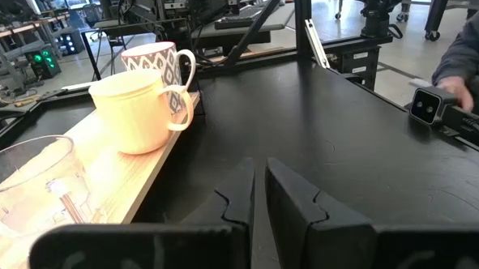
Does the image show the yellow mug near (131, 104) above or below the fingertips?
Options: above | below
above
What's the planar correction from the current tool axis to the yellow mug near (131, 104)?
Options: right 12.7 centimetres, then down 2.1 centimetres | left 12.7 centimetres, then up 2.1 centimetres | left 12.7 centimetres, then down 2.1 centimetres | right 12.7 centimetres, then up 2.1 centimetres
left 12.7 centimetres, then down 2.1 centimetres
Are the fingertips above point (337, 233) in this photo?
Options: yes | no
yes
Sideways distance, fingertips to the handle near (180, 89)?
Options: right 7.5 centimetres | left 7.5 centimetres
left 7.5 centimetres
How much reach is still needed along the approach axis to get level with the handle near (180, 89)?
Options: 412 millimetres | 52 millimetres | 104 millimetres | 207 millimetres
207 millimetres
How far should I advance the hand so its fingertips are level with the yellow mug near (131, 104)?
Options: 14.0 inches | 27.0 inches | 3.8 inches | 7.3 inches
7.3 inches
